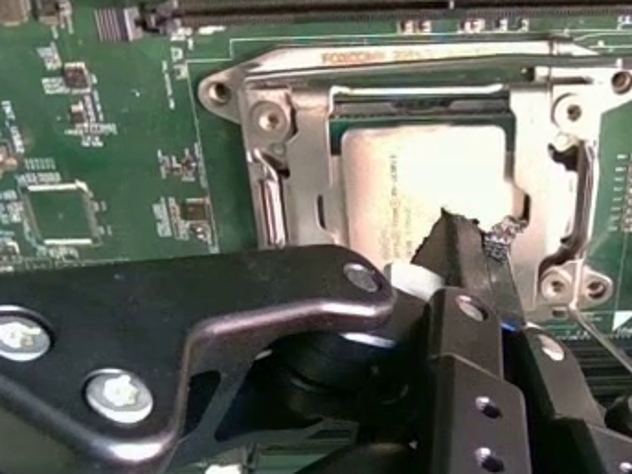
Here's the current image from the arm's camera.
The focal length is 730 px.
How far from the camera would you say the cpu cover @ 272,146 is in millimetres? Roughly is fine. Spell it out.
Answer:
One hundred seventy-eight millimetres.
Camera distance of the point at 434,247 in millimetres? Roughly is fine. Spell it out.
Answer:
One hundred forty-eight millimetres.
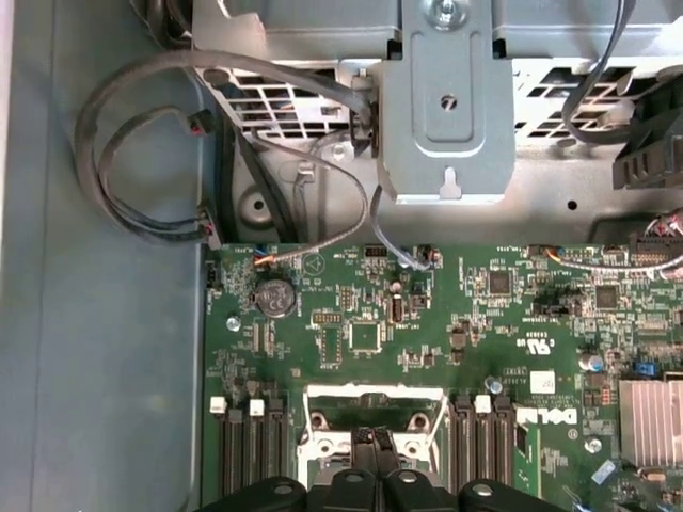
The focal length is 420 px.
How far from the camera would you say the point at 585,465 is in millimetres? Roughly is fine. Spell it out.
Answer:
Two hundred twenty-three millimetres.
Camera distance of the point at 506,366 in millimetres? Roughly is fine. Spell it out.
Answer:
Two hundred twenty-eight millimetres.
